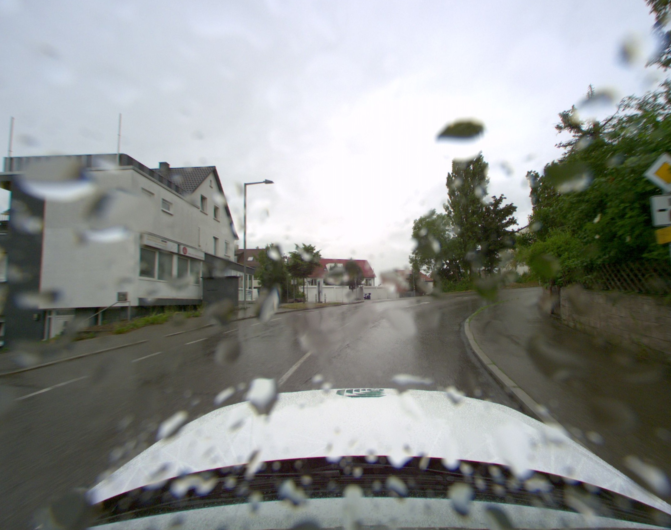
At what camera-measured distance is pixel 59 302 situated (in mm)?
13954

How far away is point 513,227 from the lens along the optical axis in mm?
40262

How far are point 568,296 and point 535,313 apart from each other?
271 centimetres

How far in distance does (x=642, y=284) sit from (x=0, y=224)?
24033mm

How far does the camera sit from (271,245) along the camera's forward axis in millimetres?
45267

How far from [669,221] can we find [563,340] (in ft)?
10.8

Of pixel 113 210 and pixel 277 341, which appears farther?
pixel 113 210

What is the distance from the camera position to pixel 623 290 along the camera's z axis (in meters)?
5.26

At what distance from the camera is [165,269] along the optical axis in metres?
16.5

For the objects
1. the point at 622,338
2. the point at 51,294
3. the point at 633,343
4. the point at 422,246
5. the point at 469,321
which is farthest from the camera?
the point at 422,246

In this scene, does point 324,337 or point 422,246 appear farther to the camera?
point 422,246

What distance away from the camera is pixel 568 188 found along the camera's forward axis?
5.87 m

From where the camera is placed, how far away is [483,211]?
3945cm

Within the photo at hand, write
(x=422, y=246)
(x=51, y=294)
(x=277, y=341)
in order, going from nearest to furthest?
(x=277, y=341), (x=51, y=294), (x=422, y=246)

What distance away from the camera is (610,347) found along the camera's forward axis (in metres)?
5.21

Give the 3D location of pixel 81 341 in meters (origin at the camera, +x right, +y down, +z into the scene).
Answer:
(-6.98, 2.10, 8.56)

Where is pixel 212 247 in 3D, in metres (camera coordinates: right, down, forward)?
(-10.02, -1.43, 25.13)

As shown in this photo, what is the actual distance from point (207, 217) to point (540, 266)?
2299 cm

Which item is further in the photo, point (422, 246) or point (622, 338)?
point (422, 246)

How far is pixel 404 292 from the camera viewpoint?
7213 centimetres

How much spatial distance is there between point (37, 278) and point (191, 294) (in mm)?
6349

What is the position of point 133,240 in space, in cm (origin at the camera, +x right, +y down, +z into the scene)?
(-907, -105, 1404)

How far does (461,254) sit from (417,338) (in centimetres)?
3413
